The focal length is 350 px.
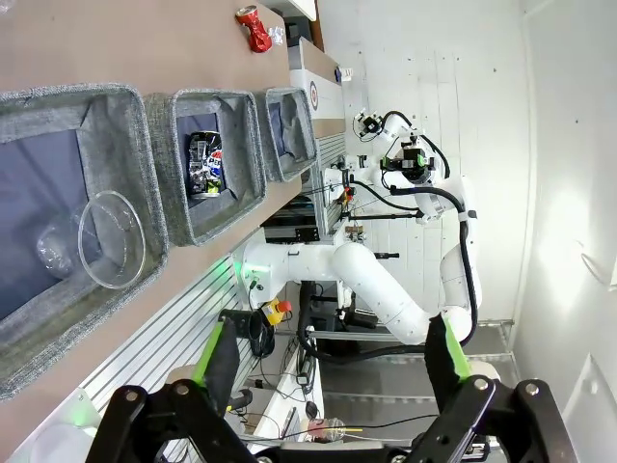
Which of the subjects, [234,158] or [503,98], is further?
[503,98]

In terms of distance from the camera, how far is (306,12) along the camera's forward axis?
1.311 m

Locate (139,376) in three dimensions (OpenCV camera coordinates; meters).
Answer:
(-0.344, 0.279, 0.607)

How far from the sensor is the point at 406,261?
407.0 centimetres

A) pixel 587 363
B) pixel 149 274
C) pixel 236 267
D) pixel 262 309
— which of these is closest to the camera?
pixel 149 274

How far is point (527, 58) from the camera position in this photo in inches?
115.68

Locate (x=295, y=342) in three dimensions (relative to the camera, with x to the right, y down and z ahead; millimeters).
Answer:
(-58, 411, 1323)

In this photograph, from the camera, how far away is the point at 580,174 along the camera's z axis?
2243 mm

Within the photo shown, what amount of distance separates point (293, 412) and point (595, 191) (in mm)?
2609

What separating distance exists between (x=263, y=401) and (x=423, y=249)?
10.901ft

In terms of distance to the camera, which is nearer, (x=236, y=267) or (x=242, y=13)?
(x=242, y=13)

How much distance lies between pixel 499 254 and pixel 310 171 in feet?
9.256

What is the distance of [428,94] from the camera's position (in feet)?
11.285

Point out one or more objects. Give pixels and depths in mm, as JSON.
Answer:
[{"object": "cup", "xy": [111, 239], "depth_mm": 388}]

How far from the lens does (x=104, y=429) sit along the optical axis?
75 mm

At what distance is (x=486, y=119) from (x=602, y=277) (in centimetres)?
212.7

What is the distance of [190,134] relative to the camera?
1.852ft

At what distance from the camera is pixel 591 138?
6.582 ft
